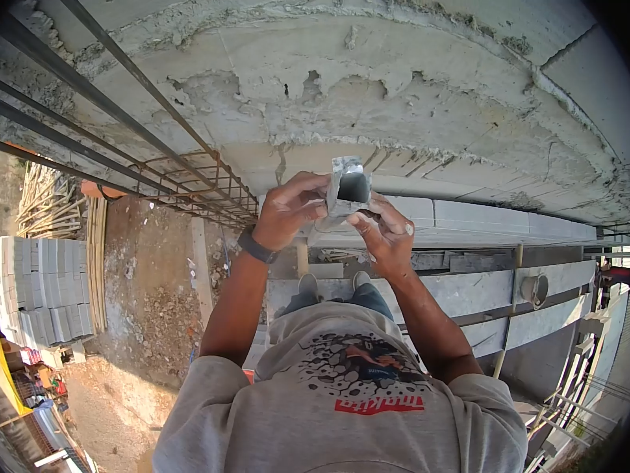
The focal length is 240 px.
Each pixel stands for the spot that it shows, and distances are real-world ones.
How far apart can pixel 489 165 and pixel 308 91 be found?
1.616 feet

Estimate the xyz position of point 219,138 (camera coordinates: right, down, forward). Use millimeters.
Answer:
(-185, -194, 421)

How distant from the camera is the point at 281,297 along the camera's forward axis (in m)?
1.360

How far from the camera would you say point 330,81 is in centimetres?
28.2

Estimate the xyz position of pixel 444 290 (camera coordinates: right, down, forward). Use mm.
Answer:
(858, 346, 1410)

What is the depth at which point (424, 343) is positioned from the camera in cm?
36.5

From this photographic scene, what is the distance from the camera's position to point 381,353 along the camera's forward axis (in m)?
0.372

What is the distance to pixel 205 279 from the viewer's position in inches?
37.90

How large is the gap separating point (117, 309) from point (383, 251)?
443.2 centimetres

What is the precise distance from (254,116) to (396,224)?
0.281 m

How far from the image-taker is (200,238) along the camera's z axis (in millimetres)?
959

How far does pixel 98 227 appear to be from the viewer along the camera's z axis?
2969 mm

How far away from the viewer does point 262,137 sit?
1.403 feet

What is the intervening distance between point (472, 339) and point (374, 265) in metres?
1.701

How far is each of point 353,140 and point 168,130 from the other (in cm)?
35.7

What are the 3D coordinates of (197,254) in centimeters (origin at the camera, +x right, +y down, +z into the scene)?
(-50.8, 7.7, 95.5)

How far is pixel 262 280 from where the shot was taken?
38.7 centimetres
